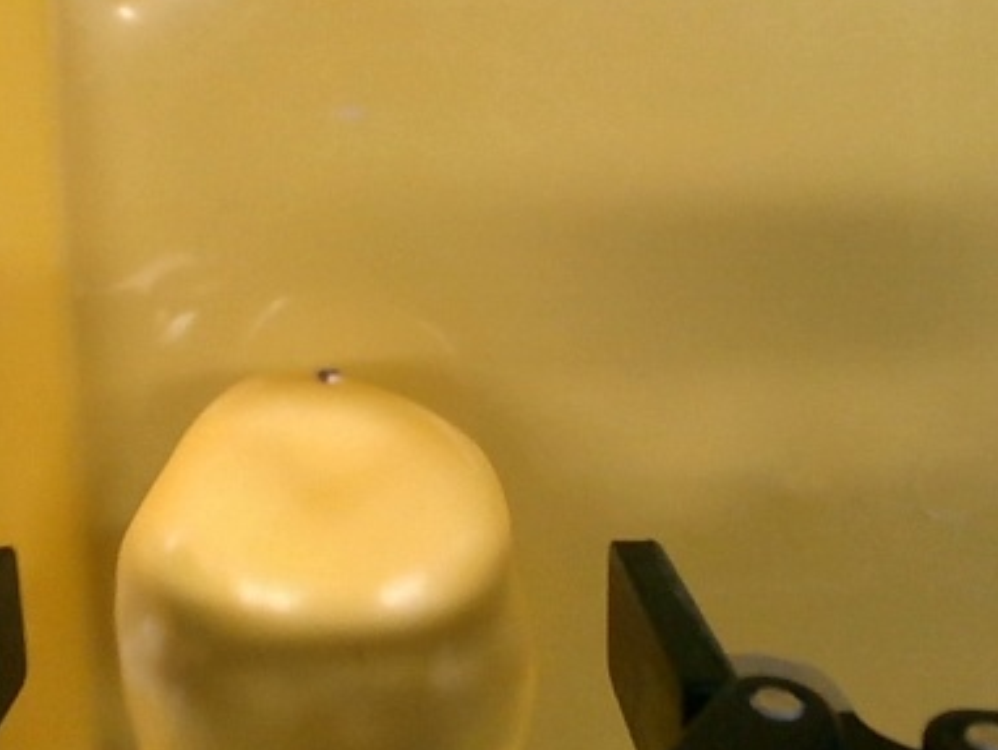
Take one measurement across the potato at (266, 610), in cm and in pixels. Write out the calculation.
Physical size ≈ 6.4 cm
Opposite edges: (116, 610), (518, 610)
Size in the image = 518 - 116 = 402 px
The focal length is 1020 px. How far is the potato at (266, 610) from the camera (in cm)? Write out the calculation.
Distance from the camera = focal length * physical size / size in the image = 1020 * 6.4 / 402 = 16.2 cm
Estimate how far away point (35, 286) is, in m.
0.18
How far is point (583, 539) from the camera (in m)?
0.20
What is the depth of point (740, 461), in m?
0.20
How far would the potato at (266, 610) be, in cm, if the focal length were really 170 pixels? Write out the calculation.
Distance from the camera = focal length * physical size / size in the image = 170 * 6.4 / 402 = 2.7 cm
